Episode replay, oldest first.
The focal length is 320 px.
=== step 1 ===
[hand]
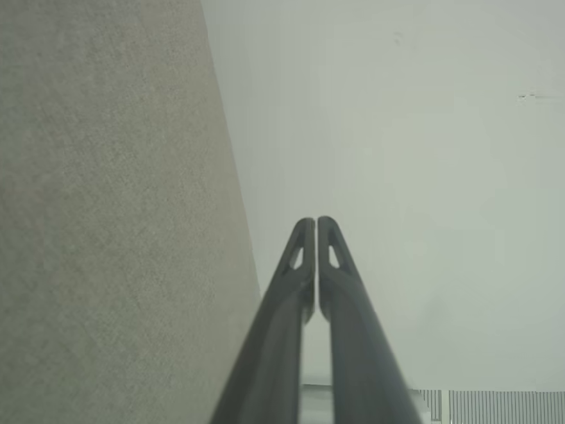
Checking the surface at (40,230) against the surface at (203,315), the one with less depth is the surface at (40,230).
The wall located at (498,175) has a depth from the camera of 493 millimetres.
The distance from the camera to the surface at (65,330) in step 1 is 168 millimetres.
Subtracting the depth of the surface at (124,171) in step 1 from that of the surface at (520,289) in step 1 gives 402 millimetres.
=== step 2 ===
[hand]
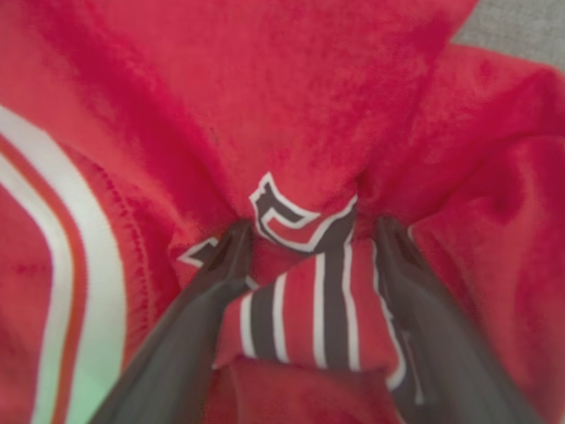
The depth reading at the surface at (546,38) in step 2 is 71 millimetres.
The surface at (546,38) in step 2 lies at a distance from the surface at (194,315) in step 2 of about 114 millimetres.
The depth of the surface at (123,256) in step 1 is 202 millimetres.
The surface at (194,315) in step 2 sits 73 millimetres from the camera.
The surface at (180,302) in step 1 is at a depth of 263 millimetres.
